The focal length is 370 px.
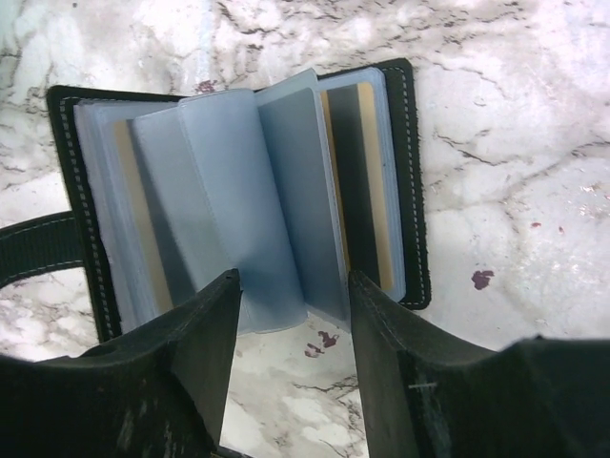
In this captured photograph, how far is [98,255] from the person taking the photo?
12.6 cm

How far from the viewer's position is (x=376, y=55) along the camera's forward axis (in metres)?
0.150

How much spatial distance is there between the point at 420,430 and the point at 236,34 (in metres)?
0.168

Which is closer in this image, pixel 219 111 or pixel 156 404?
pixel 156 404

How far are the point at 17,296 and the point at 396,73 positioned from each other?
0.286 meters

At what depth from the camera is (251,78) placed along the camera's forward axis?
0.555ft

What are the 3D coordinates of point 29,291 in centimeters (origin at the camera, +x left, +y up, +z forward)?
(19.3, -4.1, 25.5)

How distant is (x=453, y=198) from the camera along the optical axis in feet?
0.507

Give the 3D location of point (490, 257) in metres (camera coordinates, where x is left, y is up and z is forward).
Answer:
(-0.076, -0.011, 0.155)

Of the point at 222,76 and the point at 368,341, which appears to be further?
the point at 222,76

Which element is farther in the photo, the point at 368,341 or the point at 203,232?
the point at 203,232

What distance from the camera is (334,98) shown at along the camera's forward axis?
147 mm

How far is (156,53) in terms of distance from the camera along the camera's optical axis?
0.594 feet

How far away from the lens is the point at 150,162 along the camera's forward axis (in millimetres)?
133

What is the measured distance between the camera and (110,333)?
5.10 inches

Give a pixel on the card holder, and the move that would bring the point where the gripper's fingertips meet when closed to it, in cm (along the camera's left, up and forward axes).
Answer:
[415,191], offset (-5.0, 3.6, 0.5)

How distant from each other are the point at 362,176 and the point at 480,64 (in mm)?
61

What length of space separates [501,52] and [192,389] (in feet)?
0.501
